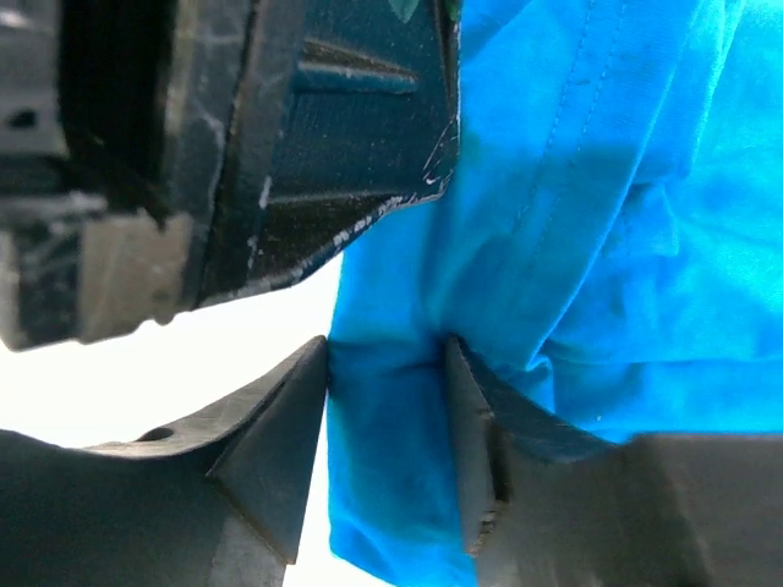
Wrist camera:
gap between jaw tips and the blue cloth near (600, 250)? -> 6.9 cm
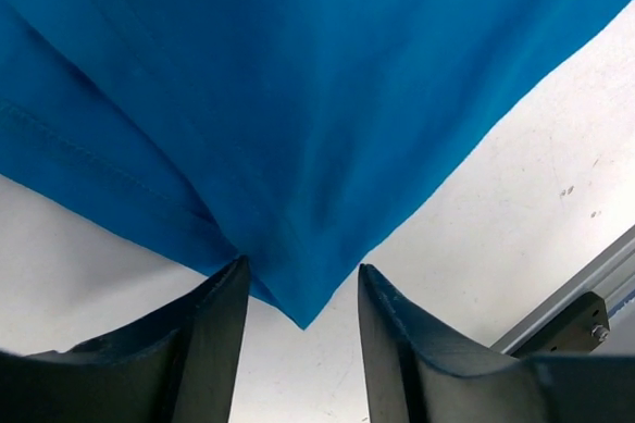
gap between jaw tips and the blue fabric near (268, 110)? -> 5.6 cm
